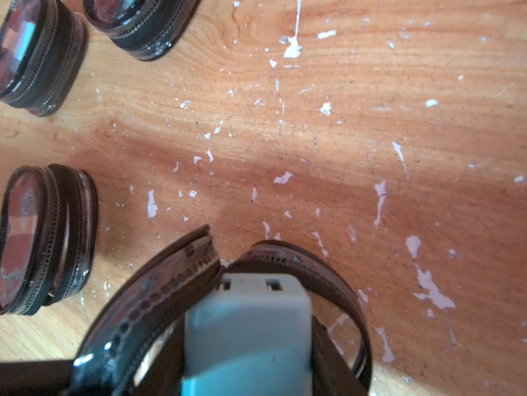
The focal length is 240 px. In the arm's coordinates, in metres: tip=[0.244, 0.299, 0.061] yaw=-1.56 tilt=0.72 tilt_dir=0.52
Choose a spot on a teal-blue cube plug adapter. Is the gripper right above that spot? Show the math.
Teal-blue cube plug adapter: pixel (248, 318)
Where the gripper would land: (251, 329)
Gap right in the image ~ 0.008 m
Gap up in the image ~ 0.012 m
Image right, in the arm's axes = (cos(yaw), sin(yaw)) = (cos(-1.56), sin(-1.56)) = (0.011, -1.000)
Image up, in the arm's axes = (-sin(yaw), cos(yaw)) = (1.000, 0.011)
Move = gap right * image right + gap up * image up = 0.008 * (0.011, -1.000) + 0.012 * (1.000, 0.011) = (0.012, -0.008) m
Goal = tip + move = (0.244, 0.299) + (0.012, -0.008) = (0.256, 0.291) m
Distance to move = sqrt(0.012**2 + (-0.008)**2) = 0.014 m
Lined up (within 0.02 m)? 0.014 < 0.02, so yes
